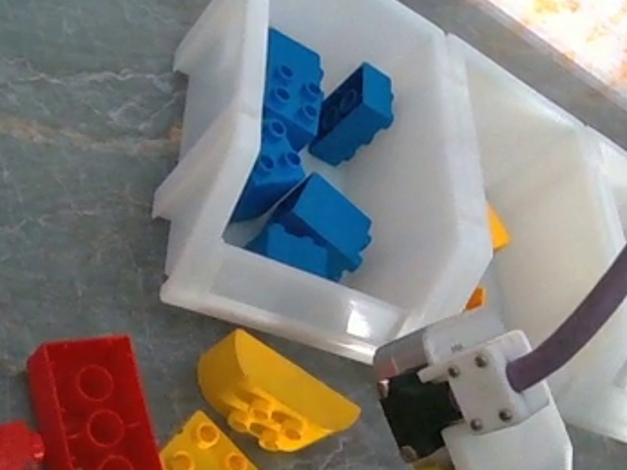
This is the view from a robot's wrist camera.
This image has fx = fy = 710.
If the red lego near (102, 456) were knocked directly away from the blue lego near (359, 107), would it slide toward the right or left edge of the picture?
left
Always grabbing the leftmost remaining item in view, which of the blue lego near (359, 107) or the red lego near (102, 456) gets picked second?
the blue lego
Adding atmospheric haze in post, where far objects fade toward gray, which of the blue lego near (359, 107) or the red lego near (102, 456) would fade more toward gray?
the blue lego
